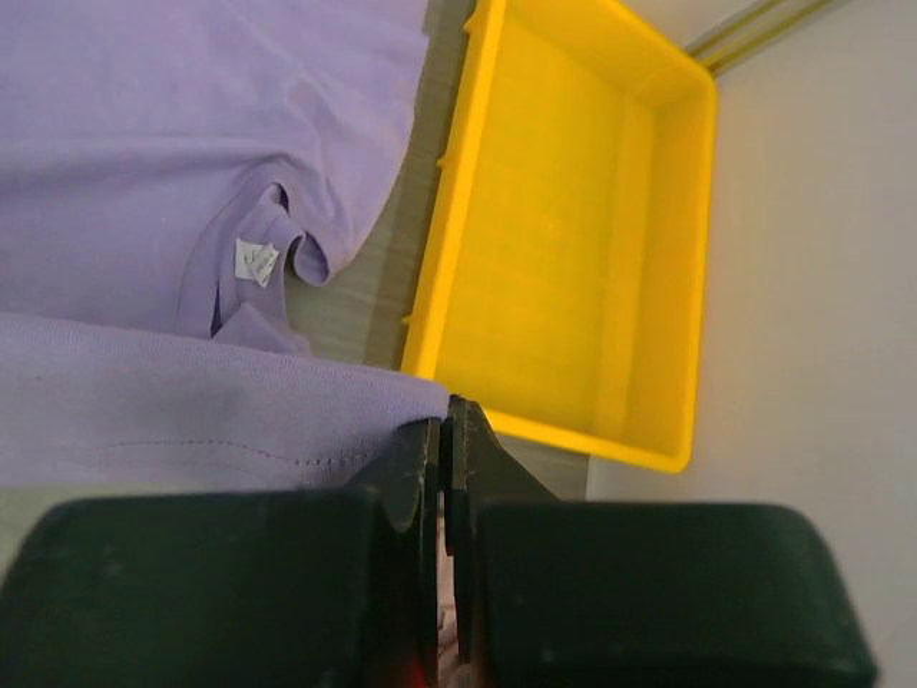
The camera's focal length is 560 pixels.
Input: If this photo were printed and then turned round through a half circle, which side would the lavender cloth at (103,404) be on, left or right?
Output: right
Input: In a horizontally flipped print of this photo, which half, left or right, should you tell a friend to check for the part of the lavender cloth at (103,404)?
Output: right
